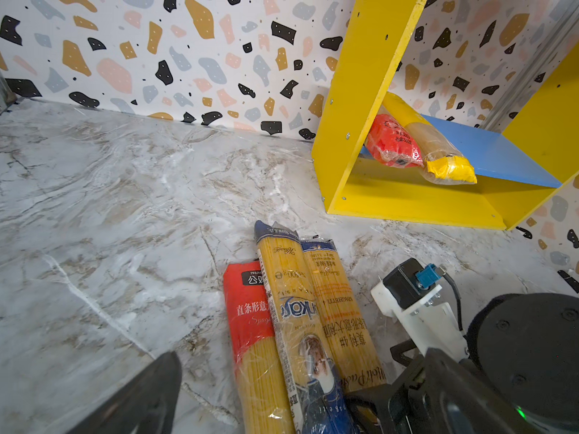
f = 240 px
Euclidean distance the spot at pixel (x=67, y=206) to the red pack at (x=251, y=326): 0.32m
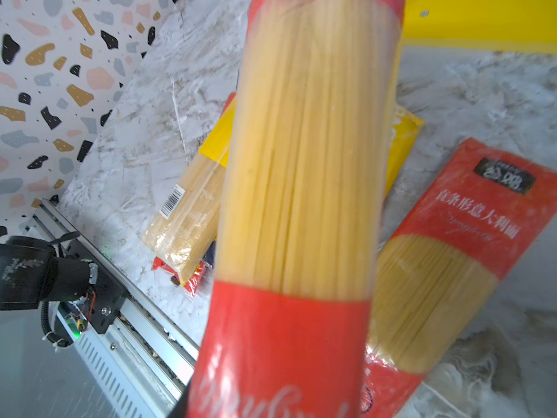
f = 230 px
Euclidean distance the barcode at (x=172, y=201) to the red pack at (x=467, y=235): 0.30m
